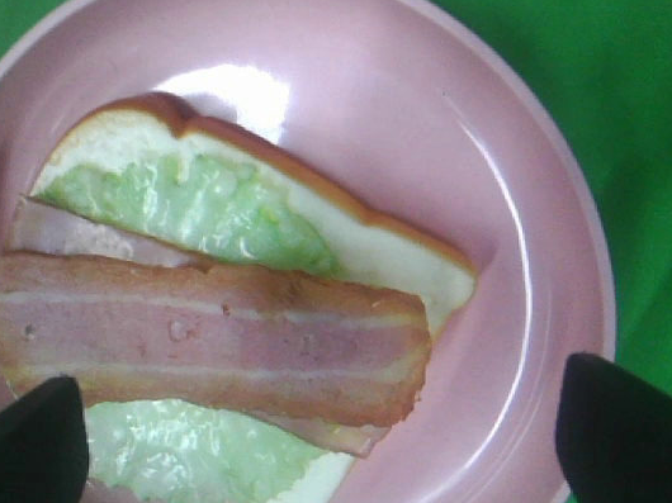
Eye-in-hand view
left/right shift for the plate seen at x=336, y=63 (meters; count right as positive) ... 0.010
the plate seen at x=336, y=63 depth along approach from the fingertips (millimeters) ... 97
